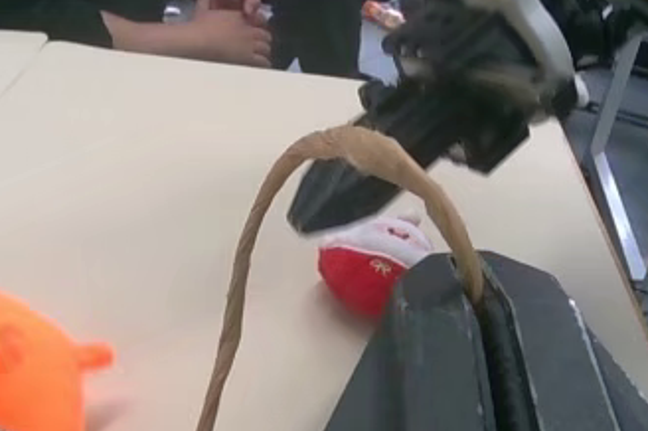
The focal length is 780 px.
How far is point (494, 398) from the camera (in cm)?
6.9
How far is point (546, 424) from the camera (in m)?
0.064
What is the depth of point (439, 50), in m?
0.283
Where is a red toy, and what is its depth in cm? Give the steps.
Pixel: (362, 263)
Edge pixels: (338, 296), (401, 217)
Span in the image = sqrt((401 - 338)^2 + (296 - 217)^2) = 101 px
Actual span ≈ 5.2 cm
Depth = focal length * actual span / span in the image = 780 * 5.2 / 101 = 40.2 cm
